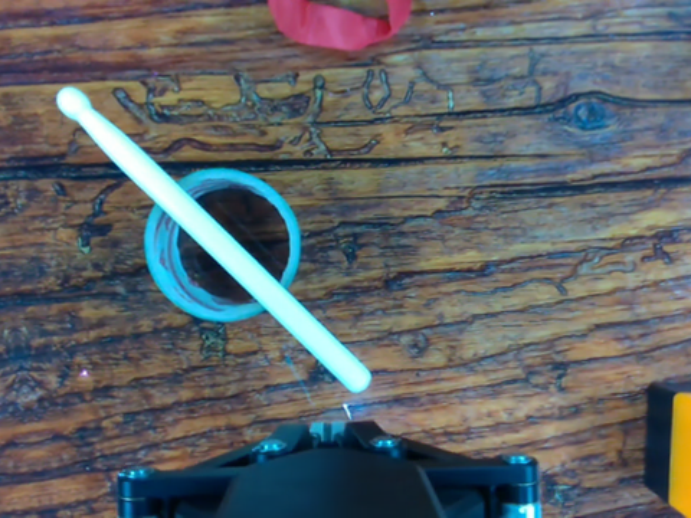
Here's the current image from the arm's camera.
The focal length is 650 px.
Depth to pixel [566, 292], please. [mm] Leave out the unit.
426
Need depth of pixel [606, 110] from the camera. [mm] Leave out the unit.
423
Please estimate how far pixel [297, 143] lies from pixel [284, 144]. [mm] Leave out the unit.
8
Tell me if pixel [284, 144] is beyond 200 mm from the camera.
Yes.
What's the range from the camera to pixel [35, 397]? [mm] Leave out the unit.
412
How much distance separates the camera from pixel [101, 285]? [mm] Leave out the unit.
410
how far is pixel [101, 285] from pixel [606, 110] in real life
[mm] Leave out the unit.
341
